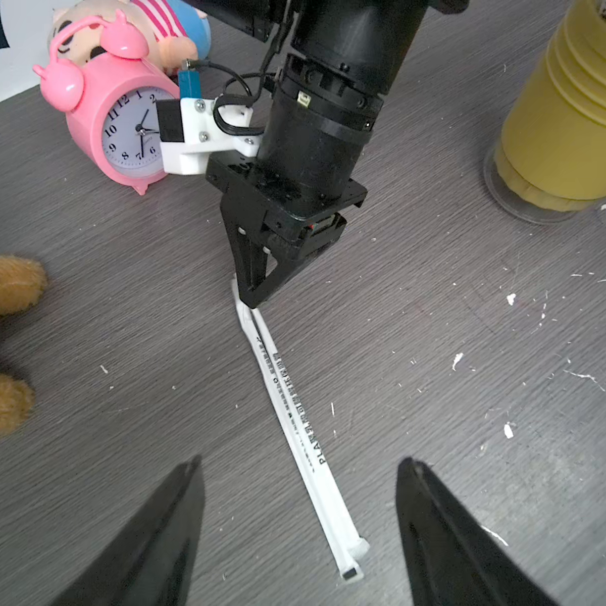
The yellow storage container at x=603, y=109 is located 29 centimetres from the end effector's fingertips.
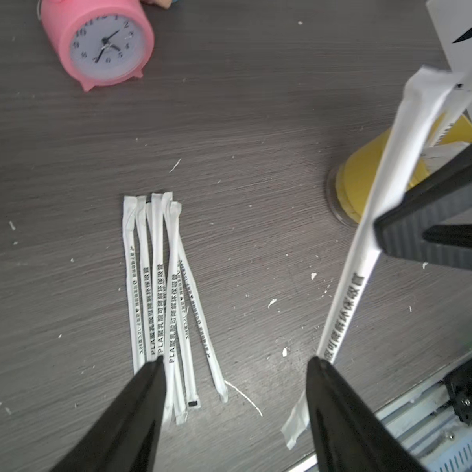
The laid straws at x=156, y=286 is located 22 centimetres from the end effector's fingertips.
